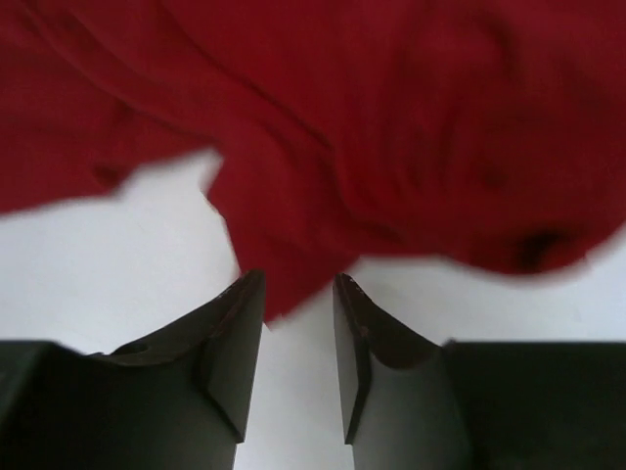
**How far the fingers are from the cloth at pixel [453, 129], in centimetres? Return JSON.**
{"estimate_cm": 10.7}

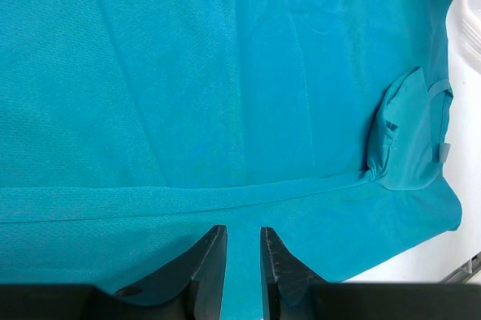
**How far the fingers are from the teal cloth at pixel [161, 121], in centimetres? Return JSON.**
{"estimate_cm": 7.0}

